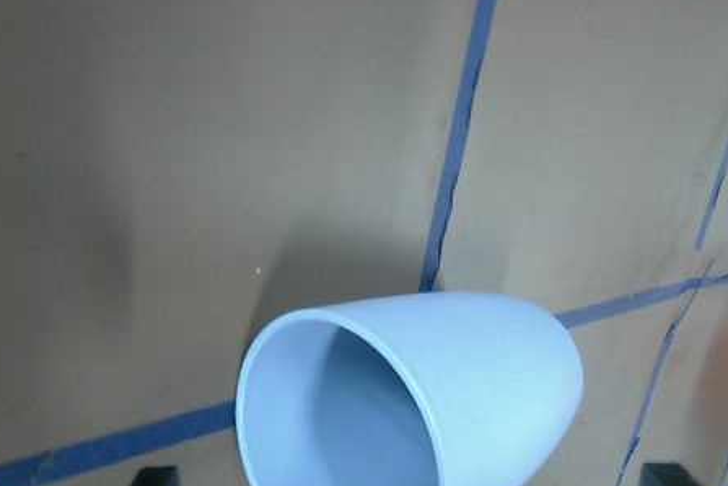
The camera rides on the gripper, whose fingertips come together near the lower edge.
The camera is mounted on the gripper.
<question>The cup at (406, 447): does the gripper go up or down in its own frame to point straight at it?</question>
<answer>down</answer>
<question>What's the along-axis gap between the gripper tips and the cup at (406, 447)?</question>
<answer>approx. 113 mm</answer>
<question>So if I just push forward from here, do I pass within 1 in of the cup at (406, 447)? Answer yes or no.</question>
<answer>no</answer>
